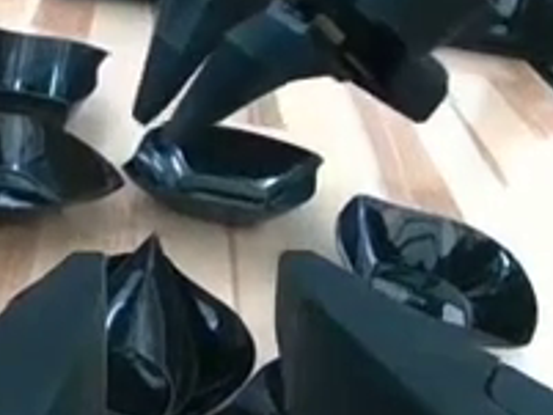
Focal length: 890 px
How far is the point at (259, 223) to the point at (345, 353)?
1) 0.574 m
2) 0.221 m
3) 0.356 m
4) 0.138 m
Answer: 3)
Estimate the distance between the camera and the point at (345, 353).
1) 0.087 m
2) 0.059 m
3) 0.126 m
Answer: 1)
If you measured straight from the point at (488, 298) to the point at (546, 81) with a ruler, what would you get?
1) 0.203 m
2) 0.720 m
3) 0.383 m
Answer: 3)
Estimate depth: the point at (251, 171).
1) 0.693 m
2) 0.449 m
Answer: 2)
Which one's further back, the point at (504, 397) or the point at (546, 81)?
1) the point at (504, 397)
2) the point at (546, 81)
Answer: 2)
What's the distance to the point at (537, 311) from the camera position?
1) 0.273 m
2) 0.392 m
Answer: 2)
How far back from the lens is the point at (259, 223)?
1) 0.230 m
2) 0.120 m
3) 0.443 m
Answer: 3)
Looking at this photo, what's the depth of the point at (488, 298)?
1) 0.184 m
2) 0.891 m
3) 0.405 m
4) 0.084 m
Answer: 3)
